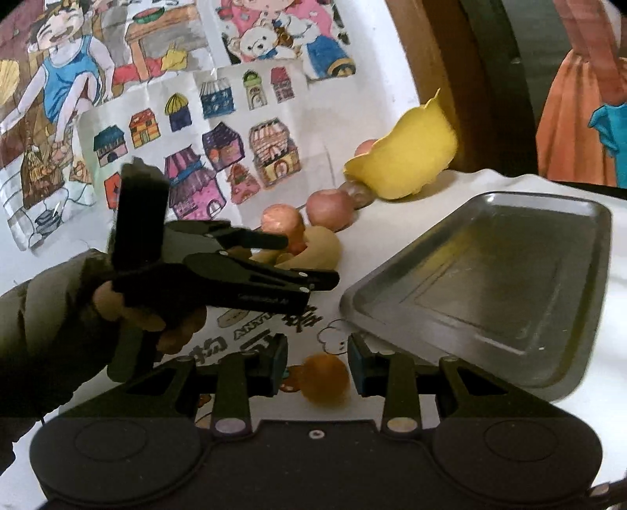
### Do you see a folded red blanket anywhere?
no

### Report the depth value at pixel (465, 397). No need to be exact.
I'd say 6 centimetres.

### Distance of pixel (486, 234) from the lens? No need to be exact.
That's 29 centimetres.

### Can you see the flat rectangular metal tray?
yes

